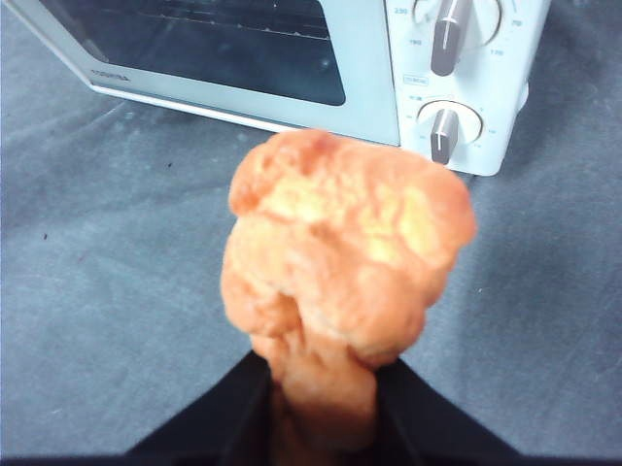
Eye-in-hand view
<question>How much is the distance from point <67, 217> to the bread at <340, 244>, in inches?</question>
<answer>15 inches.</answer>
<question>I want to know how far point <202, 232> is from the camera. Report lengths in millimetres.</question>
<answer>356 millimetres.</answer>
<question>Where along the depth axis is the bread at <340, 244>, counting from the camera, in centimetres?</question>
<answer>8 centimetres.</answer>
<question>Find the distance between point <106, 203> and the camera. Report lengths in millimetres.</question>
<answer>389 millimetres.</answer>
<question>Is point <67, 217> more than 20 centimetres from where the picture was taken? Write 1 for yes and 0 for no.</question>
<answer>1</answer>
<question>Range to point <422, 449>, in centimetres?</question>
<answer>7 centimetres.</answer>
